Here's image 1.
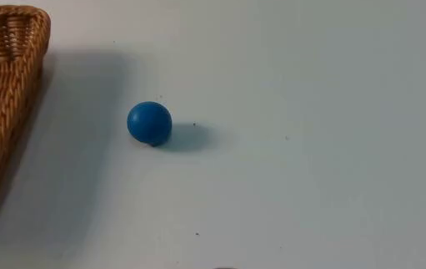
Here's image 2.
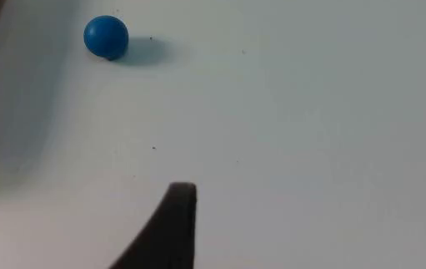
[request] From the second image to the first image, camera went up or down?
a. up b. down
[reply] a
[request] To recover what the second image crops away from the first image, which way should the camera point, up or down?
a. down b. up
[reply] b
